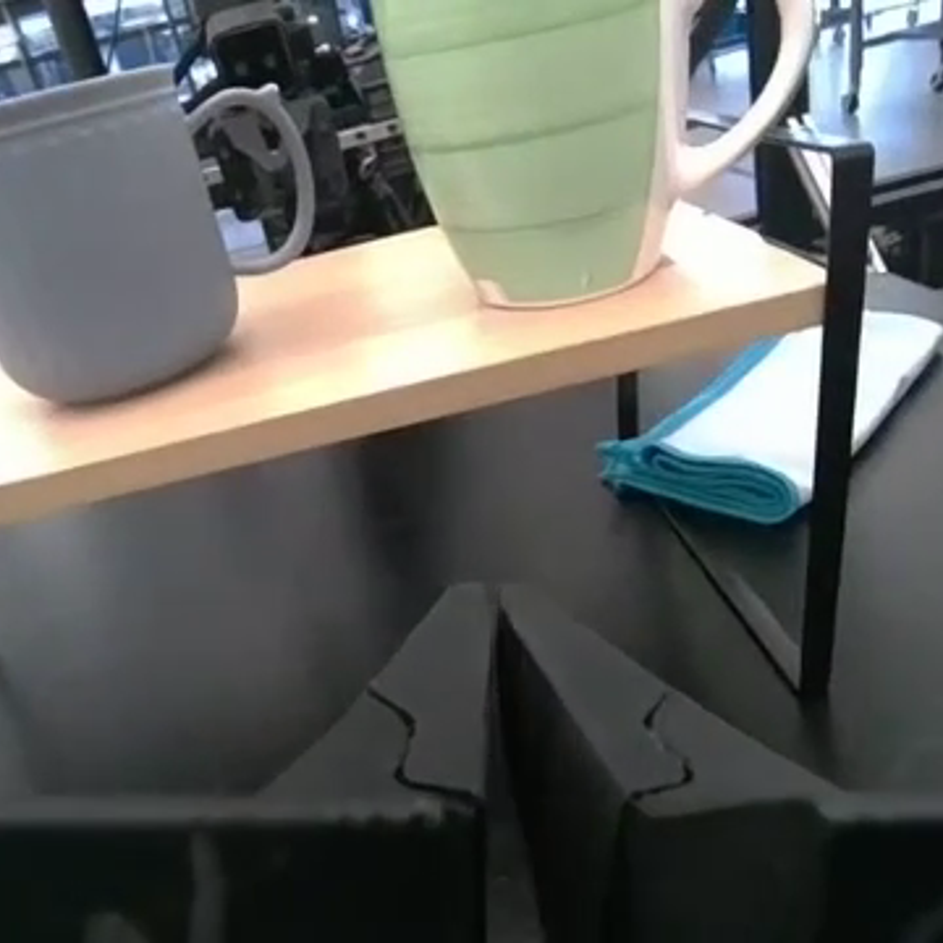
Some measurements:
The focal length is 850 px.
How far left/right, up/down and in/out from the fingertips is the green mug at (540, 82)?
2.1 cm to the right, 7.7 cm up, 14.2 cm forward.
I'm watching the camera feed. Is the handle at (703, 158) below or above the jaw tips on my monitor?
Above.
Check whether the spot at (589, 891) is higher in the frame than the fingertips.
No.
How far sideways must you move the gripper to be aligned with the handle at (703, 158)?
7.5 cm to the right.
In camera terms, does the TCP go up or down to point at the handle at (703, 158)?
Up.
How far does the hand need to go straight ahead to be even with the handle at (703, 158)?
Around 17.2 cm.
